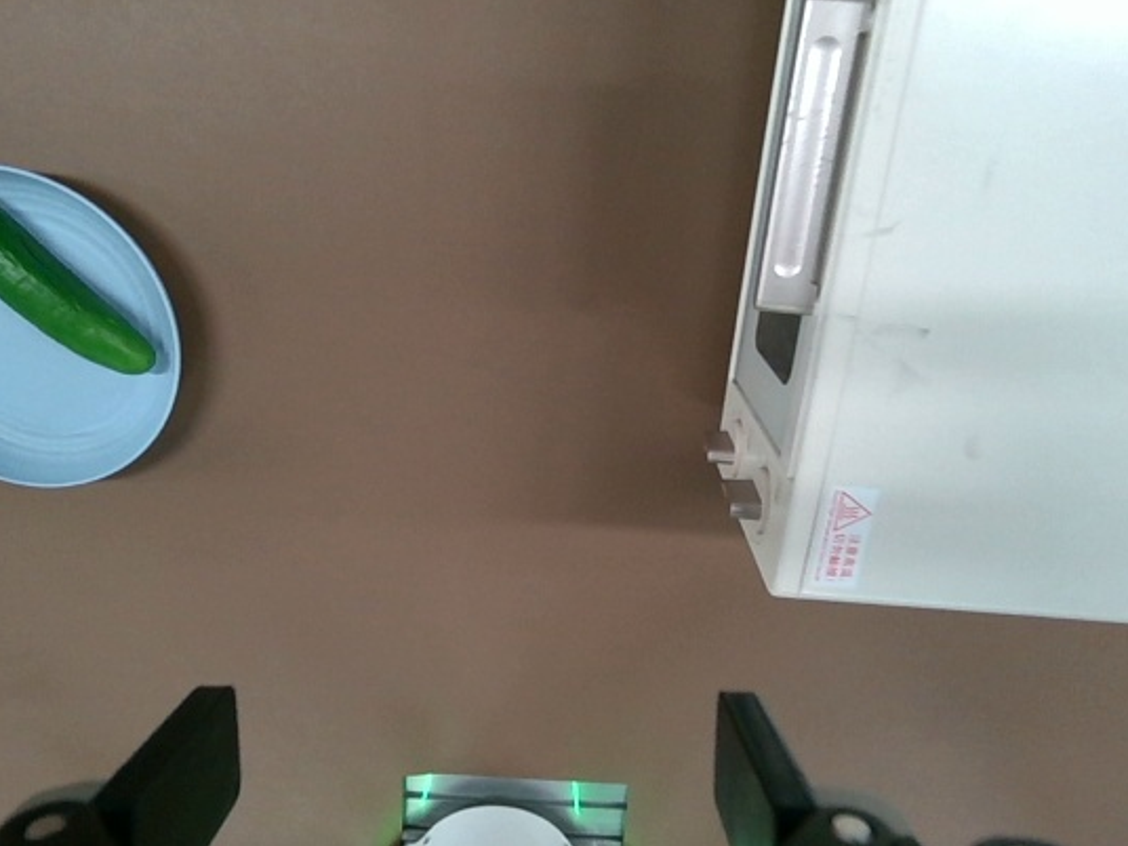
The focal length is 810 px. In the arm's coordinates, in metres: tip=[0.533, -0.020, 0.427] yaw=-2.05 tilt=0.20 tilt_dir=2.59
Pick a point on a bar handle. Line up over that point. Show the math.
Bar handle: at (807, 150)
Where the gripper would land: (540, 289)
Offset right in the picture ~ 0.119 m
Offset up in the picture ~ 0.094 m
Picture right, in the arm's axes = (cos(yaw), sin(yaw)) = (cos(-2.05), sin(-2.05)) = (-0.461, -0.887)
Picture up, in the arm's axes = (-sin(yaw), cos(yaw)) = (0.887, -0.461)
Move = offset right * picture right + offset up * picture up = 0.119 * (-0.461, -0.887) + 0.094 * (0.887, -0.461) = (0.029, -0.149) m
New position = tip + move = (0.533, -0.020) + (0.029, -0.149) = (0.562, -0.169) m
Distance to move = sqrt(0.029**2 + (-0.149)**2) = 0.152 m
Lined up before the move (within 0.02 m)? 0.152 >= 0.02, so no
